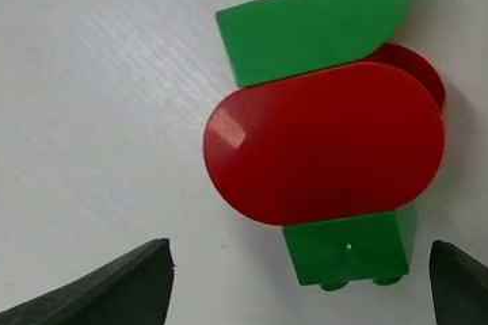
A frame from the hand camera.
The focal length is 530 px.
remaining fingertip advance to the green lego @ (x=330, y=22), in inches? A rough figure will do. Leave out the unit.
1
